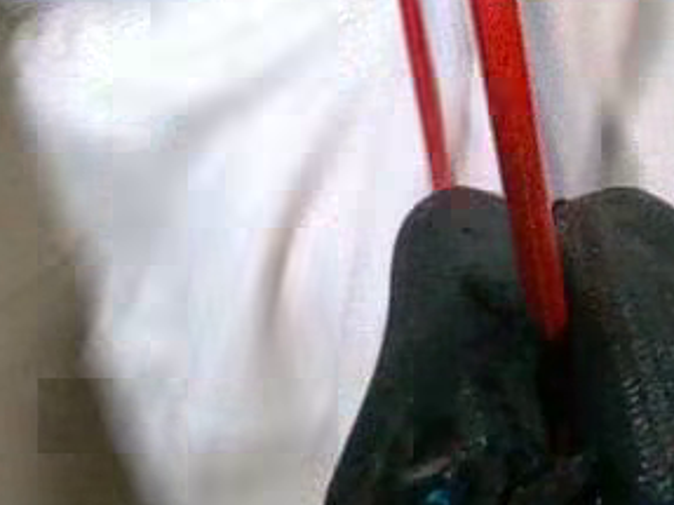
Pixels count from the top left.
Is the spot at <355, 104> nearer to the camera than the spot at <435, 369>, or the other way round?
a. the spot at <435, 369> b. the spot at <355, 104>
a.

By how much does the camera's distance to the spot at <172, 130> exceed its distance to the spot at <649, 142>?
a. 24mm b. 9mm c. 40mm d. 15mm
c.

Along the optical axis, what's the offset from the spot at <538, 499> to the spot at <233, 31>?
a. 345mm b. 187mm
b.

How far into the scene is the spot at <489, 435>, counting from the camera?
a. 122mm b. 62mm
b.

